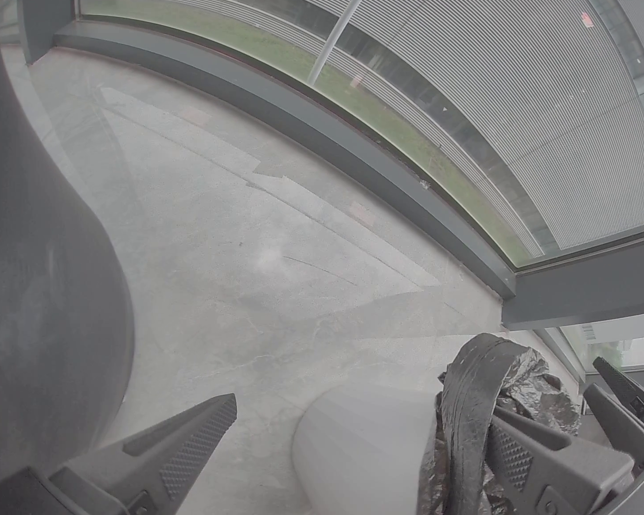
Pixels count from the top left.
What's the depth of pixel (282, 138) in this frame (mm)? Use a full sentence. The estimated depth of pixel (282, 138) from the camera is 378 millimeters.
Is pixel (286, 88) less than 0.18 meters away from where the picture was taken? No
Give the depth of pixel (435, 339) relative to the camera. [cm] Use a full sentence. From the lens, pixel (435, 339) is about 38.5 centimeters away.
